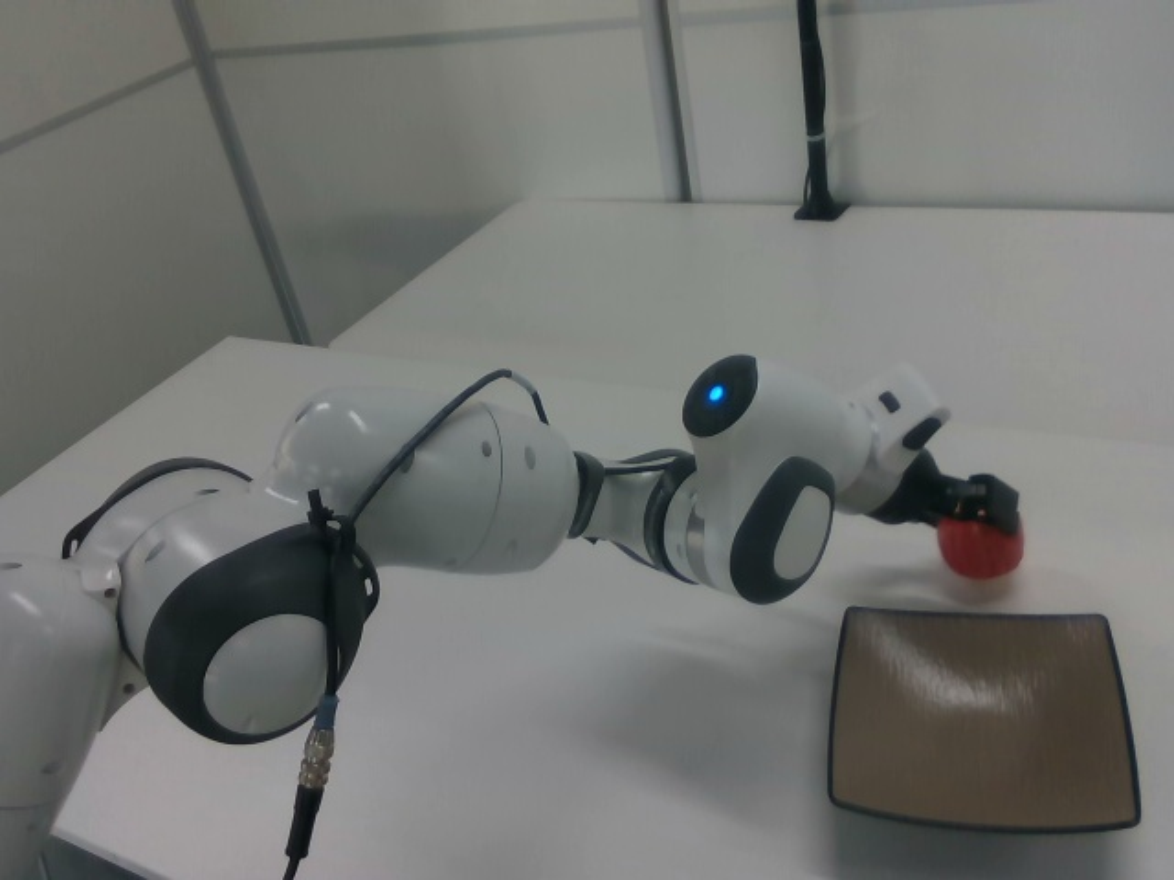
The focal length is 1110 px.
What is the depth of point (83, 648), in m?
0.562
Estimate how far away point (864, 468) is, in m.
0.850
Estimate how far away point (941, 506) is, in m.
0.945
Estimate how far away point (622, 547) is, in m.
0.895
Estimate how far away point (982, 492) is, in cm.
90.6
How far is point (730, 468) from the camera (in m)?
0.795
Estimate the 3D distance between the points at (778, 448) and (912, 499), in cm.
17.0
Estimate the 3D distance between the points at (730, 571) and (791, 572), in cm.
4.5
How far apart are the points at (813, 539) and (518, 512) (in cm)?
25.9
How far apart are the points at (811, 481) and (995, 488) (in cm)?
20.7
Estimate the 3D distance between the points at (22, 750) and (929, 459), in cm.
68.3
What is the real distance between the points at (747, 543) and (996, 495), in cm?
26.1
